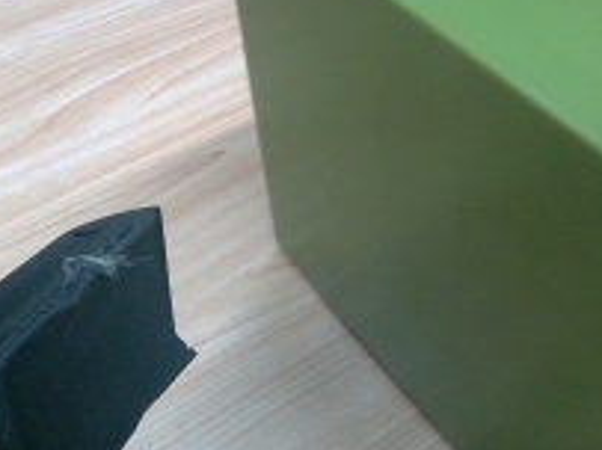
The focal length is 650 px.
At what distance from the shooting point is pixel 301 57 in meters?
0.147

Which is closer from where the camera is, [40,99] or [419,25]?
[419,25]

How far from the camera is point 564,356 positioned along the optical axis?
110 millimetres

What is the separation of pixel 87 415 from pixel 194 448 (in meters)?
0.124

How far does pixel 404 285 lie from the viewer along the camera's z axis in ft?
0.512

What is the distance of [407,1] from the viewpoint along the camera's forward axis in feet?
0.346

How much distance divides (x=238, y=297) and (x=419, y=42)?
0.447 feet

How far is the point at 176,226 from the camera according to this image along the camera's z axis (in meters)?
0.245

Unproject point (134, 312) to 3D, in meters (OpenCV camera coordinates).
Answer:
(-0.021, 0.011, 0.086)

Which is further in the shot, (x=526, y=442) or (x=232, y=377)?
(x=232, y=377)

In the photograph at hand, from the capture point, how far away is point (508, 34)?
0.323 ft

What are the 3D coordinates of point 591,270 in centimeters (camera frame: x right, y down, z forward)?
(4.5, 0.7, 9.3)

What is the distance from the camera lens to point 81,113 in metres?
0.286

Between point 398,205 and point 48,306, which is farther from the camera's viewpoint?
point 398,205

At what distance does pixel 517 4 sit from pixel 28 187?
0.683 ft

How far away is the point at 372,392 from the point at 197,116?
14.4 cm

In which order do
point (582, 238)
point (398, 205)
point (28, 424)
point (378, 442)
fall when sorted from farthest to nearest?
1. point (378, 442)
2. point (398, 205)
3. point (582, 238)
4. point (28, 424)

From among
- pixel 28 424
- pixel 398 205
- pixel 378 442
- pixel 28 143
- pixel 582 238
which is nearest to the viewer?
pixel 28 424

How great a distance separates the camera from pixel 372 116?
13.1 cm

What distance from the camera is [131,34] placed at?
0.320m

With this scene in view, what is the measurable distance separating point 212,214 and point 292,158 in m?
0.075

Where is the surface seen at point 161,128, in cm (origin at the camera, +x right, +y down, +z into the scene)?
(-5.6, -4.0, 27.8)

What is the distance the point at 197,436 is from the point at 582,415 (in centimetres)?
11.8
